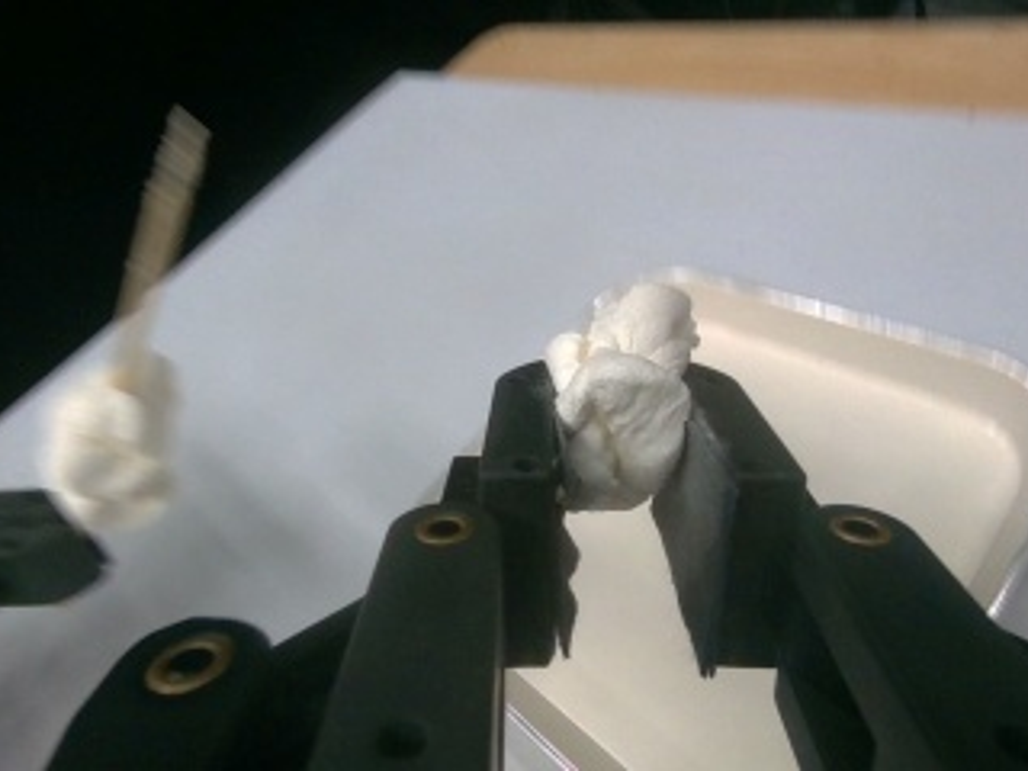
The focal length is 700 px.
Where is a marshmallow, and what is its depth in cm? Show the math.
Location: (615, 364)
Endpoints: (557, 396), (689, 396)
Apparent span = 689 - 557 = 132 px
Actual span: about 1.8 cm
Depth = focal length * actual span / apparent span = 700 * 1.8 / 132 = 9.5 cm
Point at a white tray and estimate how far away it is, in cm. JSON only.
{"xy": [920, 422], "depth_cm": 20.0}
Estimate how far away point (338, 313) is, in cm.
35.6
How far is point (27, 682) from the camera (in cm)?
27.5
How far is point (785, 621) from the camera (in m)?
0.08
